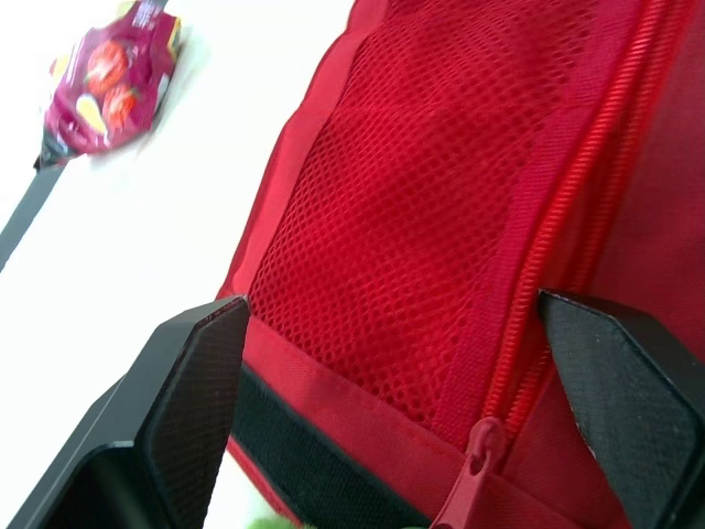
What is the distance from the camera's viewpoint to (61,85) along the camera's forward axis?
389 mm

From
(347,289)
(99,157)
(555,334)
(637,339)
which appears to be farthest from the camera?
(99,157)

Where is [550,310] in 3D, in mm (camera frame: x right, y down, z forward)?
(40, 9, 89)

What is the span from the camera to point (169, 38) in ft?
1.26

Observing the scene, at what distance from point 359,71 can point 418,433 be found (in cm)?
12.5

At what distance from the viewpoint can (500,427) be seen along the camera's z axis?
0.09 metres

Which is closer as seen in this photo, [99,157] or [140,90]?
[140,90]

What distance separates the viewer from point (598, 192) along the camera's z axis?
0.09 metres

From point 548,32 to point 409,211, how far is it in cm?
5.9

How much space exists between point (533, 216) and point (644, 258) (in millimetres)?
25

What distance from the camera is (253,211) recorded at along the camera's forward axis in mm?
180

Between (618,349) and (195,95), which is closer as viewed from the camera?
(618,349)

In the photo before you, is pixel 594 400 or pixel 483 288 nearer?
pixel 594 400

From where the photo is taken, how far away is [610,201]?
0.09 metres

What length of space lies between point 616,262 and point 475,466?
52 millimetres

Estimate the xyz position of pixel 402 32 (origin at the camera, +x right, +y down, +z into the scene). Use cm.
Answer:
(1.7, -8.3, 15.2)

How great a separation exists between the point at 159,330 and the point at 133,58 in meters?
0.37

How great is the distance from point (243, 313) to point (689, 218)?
0.10 metres

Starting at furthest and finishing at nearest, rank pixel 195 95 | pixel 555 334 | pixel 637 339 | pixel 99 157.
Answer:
pixel 99 157 → pixel 195 95 → pixel 555 334 → pixel 637 339

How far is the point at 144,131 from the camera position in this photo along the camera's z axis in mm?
371

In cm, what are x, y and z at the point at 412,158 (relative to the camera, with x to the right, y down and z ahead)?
(1.7, -3.1, 12.4)

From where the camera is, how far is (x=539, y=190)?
3.72 inches

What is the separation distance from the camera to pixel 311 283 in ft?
0.44
